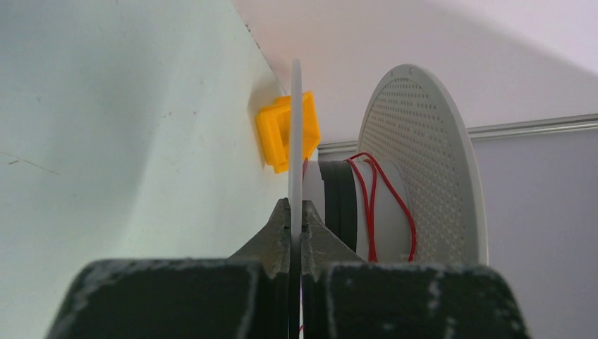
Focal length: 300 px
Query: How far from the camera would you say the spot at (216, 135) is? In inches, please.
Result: Approx. 17.4 inches
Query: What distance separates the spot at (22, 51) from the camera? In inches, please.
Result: Approx. 8.6 inches
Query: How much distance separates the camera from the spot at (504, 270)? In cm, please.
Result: Approx. 75.2 centimetres
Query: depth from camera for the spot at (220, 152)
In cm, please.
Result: Approx. 44.9 centimetres
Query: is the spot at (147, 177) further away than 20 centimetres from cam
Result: Yes
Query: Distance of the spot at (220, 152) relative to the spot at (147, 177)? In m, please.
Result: Approx. 0.144 metres
